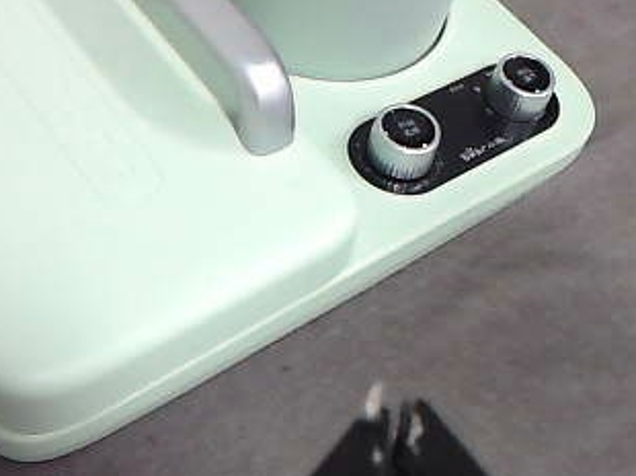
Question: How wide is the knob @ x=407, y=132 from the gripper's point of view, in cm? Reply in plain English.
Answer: The physical width of the knob @ x=407, y=132 comes out to 3.3cm.

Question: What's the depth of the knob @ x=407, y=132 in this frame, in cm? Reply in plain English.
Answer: From the lens, the knob @ x=407, y=132 is about 44.3cm away.

